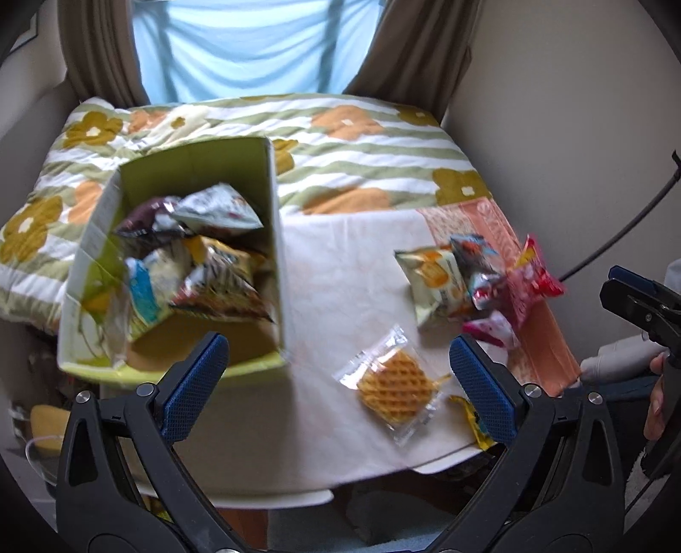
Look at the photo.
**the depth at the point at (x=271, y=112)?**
93 centimeters.

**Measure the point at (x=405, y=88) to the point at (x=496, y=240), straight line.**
114 centimeters.

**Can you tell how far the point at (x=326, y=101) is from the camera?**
101 centimeters.

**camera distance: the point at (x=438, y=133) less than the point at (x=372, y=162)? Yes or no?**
No.

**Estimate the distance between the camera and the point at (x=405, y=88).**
116 centimeters.

